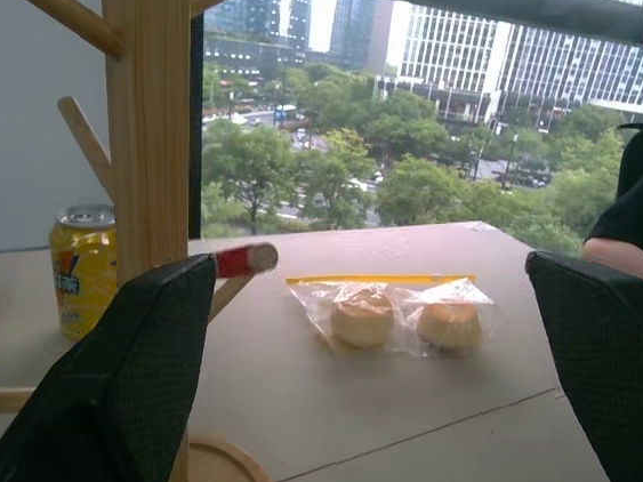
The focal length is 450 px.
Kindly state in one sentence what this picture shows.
The picture shows a robotic gripper's view of a light-coloured table by a window, with packaged round baked goods, a wooden stand and a drink can, overlooking a city street lined with trees.

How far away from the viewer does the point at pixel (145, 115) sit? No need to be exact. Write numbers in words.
One hundred fifty-three millimetres.

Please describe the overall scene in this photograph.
A pale tabletop beside a large window holds two round, bread-like items in clear plastic packaging, and a yellow can stands to the left behind a wooden stand with pegs. Dark gripper fingers extend into the view from both sides, and part of a person is visible at the right edge. Outside the window are green trees, a road with vehicles and tall buildings.

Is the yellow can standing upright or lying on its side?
Standing upright.

